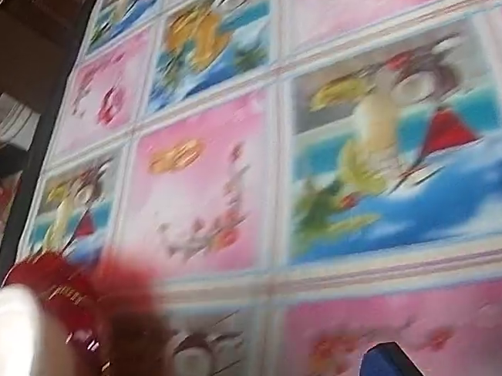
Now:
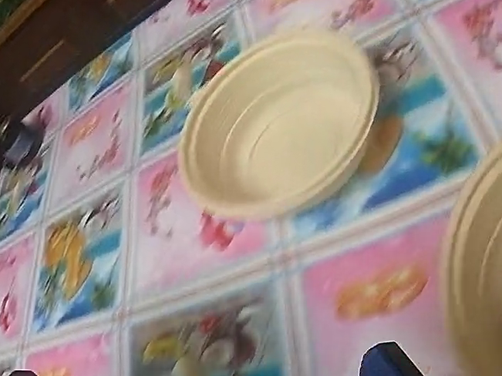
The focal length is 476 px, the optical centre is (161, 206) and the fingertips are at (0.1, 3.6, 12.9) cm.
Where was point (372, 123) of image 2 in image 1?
out of view
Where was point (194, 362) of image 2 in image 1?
[383, 99]
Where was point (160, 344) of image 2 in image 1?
[333, 89]
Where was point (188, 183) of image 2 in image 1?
out of view
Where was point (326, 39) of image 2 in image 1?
out of view
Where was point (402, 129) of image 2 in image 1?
out of view
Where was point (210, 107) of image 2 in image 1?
out of view
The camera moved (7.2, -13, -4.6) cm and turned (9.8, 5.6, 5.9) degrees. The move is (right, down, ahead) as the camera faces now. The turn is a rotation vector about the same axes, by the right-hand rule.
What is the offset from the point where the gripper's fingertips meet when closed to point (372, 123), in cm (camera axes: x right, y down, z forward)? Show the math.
In image 1: out of view, so can't triangulate
Estimated depth ≈ 23.8 cm
Right of the camera ≈ 11.5 cm
Down from the camera ≈ -4.5 cm
From the fingertips = (right, down, depth) - fingertips = (11.5, -4.5, 23.8) - (0.1, 3.6, 12.9) = (11.4, -8.1, 10.9) cm
Would closing now pinch that exact spot? no
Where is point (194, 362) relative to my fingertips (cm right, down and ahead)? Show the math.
In image 1: (383, 99)
Lens distortion: too large to triangulate
Estimated depth ≈ 30.1 cm
Right of the camera ≈ 2.2 cm
Down from the camera ≈ 10.3 cm
From the fingertips = (right, down, depth) - fingertips = (2.2, 10.3, 30.1) - (0.1, 3.6, 12.9) = (2.1, 6.7, 17.2) cm
Would closing now pinch that exact spot? no
